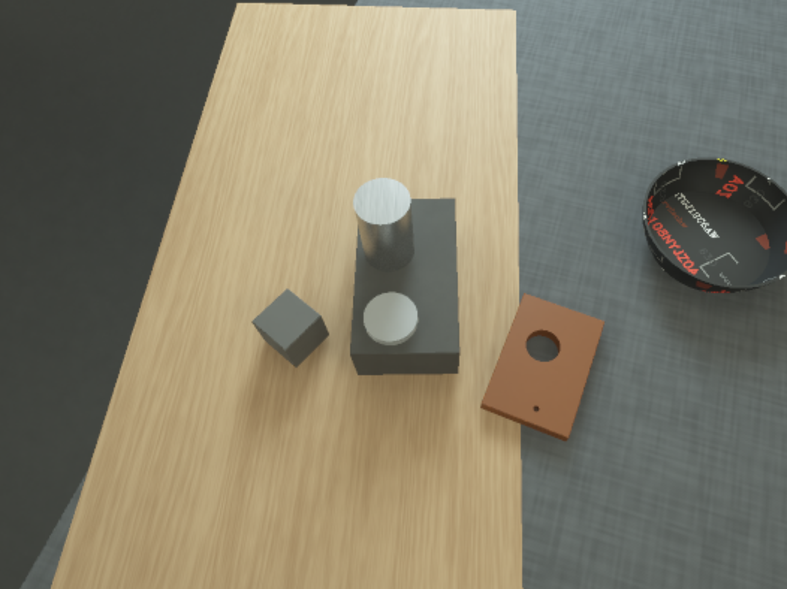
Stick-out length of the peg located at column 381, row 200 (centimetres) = 5.7 centimeters
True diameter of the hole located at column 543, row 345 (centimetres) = 2.4 centimeters
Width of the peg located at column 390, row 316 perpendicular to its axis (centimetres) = 3.5 centimeters
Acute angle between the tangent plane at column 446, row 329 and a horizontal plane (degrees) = 0°
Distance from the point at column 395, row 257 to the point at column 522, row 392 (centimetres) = 12.3 centimeters
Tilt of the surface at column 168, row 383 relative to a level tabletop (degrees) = 0°
